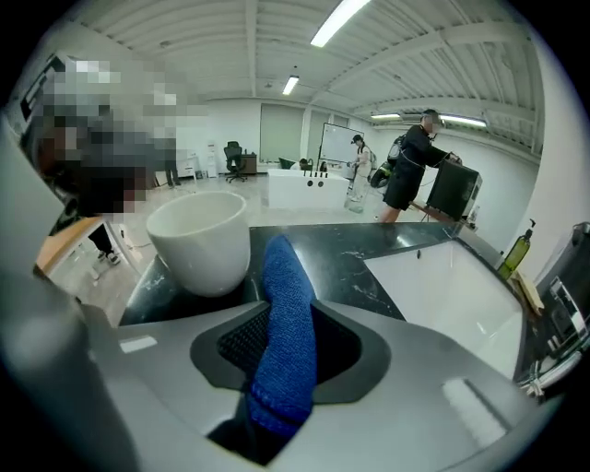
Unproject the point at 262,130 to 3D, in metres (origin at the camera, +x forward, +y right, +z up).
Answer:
(4.082, -1.113, 3.516)

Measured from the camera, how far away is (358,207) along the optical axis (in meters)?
2.720

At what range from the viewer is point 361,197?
121.01 inches

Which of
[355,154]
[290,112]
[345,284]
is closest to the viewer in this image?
[345,284]

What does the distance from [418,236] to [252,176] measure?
5.023 metres

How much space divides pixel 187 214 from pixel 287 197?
2.382m

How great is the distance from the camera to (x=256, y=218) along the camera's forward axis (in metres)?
2.189

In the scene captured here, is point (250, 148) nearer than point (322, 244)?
No

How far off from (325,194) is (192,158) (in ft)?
14.716

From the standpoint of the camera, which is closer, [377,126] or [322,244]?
[322,244]

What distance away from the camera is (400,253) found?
0.203m

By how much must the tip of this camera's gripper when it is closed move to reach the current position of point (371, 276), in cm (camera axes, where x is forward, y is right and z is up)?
(5.2, 10.3, -0.2)

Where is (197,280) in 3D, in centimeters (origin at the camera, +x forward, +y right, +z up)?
(9.0, -7.3, -3.6)

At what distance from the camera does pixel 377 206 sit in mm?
3055

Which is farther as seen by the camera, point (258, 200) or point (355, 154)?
point (355, 154)

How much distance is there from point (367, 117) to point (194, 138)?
6.192 m

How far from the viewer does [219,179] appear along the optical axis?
4.160m

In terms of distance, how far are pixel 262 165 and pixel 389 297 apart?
545.1 centimetres

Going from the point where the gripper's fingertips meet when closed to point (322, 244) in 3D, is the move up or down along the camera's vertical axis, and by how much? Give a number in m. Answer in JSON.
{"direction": "up", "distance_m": 0.035}

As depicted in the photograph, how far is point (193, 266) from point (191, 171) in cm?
551.7

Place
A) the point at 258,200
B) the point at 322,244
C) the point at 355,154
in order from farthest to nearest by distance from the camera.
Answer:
the point at 355,154 → the point at 258,200 → the point at 322,244

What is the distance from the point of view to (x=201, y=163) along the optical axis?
13.425 feet

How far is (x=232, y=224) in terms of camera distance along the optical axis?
8.9 centimetres

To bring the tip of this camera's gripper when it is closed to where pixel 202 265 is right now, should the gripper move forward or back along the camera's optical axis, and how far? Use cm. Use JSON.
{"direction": "back", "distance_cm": 2.2}

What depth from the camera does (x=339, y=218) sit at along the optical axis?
7.800ft

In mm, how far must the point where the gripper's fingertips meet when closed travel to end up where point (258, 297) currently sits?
38

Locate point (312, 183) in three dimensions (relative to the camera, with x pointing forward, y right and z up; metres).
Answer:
(2.346, 0.304, 0.855)
